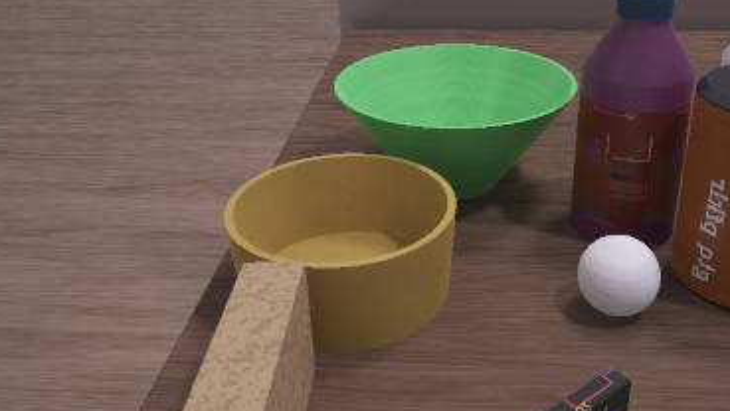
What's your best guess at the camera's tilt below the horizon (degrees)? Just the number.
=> 29
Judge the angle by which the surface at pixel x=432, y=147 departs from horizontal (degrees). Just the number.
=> 56
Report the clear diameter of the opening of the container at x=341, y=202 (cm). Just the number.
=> 10.8
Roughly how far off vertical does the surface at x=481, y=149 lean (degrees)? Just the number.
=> 34
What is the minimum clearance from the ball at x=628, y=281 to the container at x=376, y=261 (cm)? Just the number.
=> 6.3
